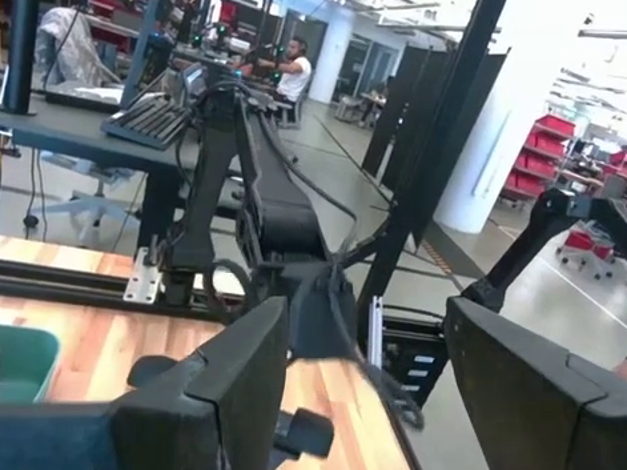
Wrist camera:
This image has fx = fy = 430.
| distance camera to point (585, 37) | 5.00 m |
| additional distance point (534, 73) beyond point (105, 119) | 2.79 m |
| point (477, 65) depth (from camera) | 0.68 m |
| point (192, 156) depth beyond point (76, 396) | 0.59 m |
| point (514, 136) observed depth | 4.28 m |
